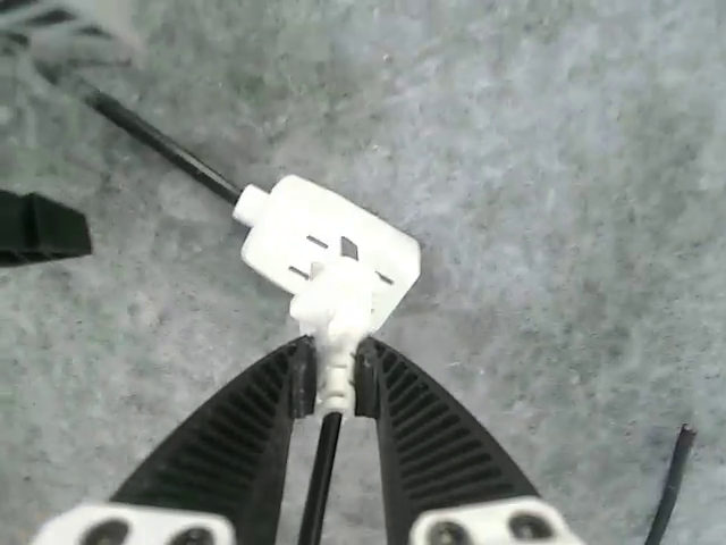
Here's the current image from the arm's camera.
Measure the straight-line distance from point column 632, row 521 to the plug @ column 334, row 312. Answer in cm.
18.9 cm

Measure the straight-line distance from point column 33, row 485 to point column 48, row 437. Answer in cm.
3.1 cm

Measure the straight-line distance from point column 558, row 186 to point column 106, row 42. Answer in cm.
14.0 cm

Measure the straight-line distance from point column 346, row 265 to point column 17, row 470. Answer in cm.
18.7 cm

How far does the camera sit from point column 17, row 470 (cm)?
21.6 cm

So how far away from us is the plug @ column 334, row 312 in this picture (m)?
0.131 m

